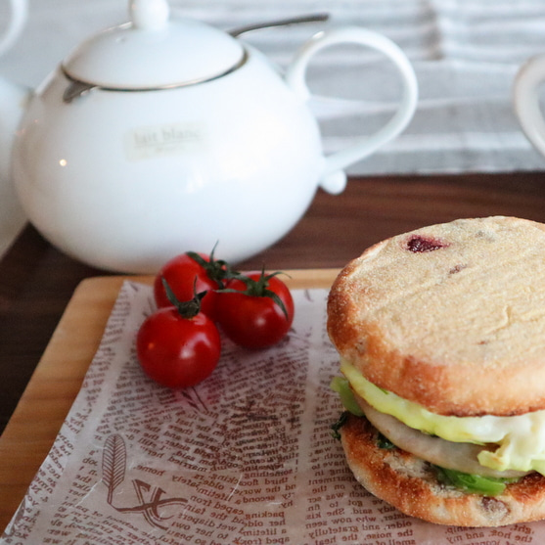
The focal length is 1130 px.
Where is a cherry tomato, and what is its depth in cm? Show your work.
Location: (178, 347)
Endpoints: (136, 339), (219, 355)
Span in pixels = sqrt((219 - 136)^2 + (355 - 339)^2) = 85 px
Actual span ≈ 2.7 cm
Distance = focal length * actual span / span in pixels = 1130 * 2.7 / 85 = 35.9 cm
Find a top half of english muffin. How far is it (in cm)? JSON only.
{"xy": [485, 317], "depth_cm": 31.2}
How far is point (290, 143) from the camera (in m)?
0.405
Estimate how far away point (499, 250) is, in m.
0.342
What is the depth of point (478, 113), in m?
0.534
